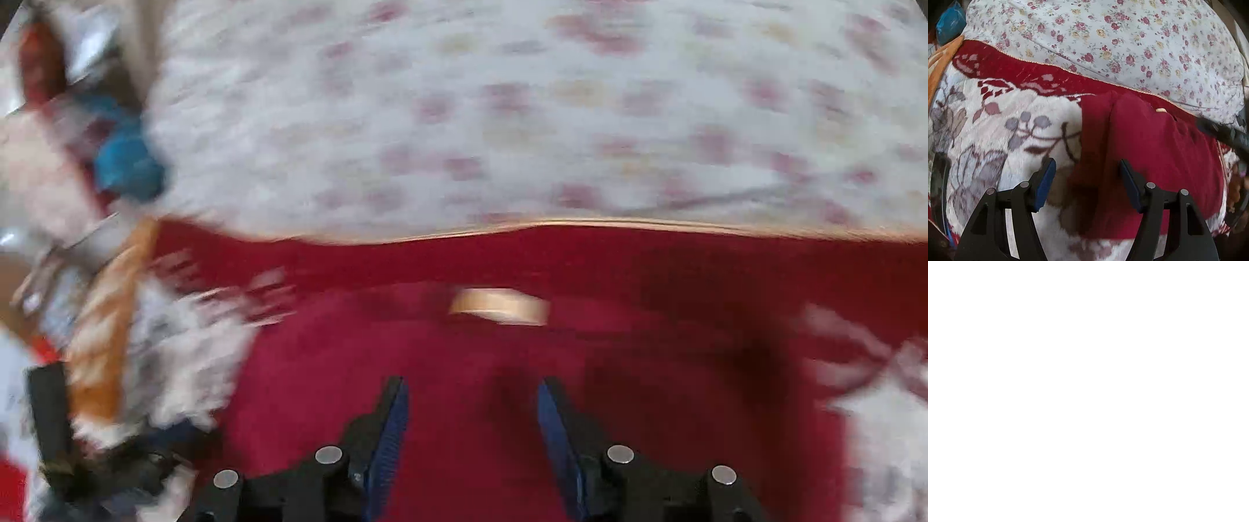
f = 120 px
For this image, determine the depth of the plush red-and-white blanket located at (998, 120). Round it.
around 16 centimeters

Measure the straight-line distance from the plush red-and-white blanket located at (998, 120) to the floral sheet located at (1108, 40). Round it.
around 31 centimeters

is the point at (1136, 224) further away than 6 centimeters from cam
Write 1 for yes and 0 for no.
1

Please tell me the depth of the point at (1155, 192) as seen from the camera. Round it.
around 6 centimeters

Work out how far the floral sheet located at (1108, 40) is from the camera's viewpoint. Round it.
around 25 centimeters

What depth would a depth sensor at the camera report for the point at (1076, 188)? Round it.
around 14 centimeters

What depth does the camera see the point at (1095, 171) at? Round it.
around 13 centimeters

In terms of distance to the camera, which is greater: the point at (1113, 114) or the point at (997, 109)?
the point at (997, 109)

